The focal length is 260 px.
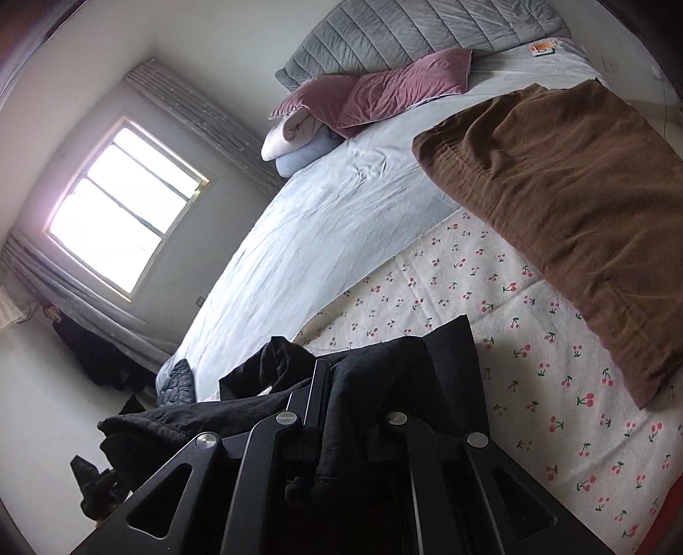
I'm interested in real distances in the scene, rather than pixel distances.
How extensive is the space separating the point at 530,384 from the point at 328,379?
0.657 ft

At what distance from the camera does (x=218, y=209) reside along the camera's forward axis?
2207 millimetres

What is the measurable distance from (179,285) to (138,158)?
4.559 ft

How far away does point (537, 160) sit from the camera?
251mm

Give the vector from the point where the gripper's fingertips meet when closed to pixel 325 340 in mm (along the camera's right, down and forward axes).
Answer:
(-30, 33, 301)

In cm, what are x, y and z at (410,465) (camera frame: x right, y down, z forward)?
(1.8, 4.5, 5.9)

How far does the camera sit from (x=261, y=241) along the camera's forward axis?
3.627ft

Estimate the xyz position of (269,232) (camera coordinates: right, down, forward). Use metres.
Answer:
(-0.318, -0.287, 1.099)

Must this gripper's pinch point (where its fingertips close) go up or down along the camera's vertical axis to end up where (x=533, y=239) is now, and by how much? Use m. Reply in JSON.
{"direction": "up", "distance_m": 0.102}

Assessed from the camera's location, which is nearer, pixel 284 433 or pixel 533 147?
pixel 284 433

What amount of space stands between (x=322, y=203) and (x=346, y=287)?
0.488m

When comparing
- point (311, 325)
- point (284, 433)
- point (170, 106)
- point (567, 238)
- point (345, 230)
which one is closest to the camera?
point (284, 433)

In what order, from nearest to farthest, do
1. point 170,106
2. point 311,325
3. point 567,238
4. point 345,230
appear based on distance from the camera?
point 567,238 < point 311,325 < point 345,230 < point 170,106

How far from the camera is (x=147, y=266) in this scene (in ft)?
6.261

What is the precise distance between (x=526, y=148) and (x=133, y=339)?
2421 mm

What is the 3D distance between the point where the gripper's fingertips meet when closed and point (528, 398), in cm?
18.2

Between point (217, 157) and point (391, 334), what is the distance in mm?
2612

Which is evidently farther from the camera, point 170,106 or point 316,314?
point 170,106

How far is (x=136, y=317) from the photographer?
1835 mm

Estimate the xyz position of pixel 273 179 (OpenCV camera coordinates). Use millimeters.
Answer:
(-672, -1159, 2328)

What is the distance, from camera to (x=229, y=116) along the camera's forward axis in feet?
6.577

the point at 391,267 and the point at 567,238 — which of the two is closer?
the point at 567,238

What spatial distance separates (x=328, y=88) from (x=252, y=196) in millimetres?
1533

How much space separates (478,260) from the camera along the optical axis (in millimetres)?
312

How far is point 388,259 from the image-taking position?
0.442m

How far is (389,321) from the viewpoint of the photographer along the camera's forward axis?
0.361 metres

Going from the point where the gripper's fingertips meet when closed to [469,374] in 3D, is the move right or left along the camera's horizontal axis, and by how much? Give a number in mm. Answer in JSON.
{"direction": "right", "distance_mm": 112}
